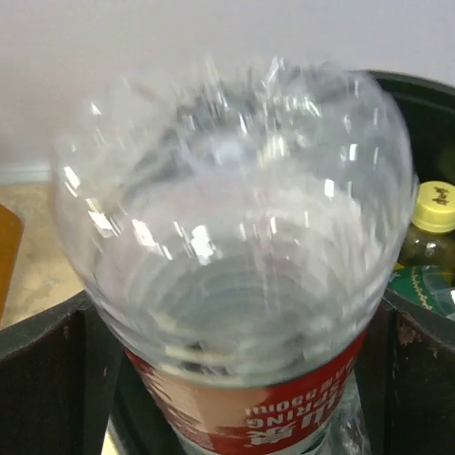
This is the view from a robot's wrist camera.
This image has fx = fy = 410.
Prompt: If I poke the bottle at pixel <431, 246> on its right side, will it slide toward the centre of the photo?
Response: yes

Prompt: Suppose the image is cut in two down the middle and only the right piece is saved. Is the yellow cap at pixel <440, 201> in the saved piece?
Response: yes

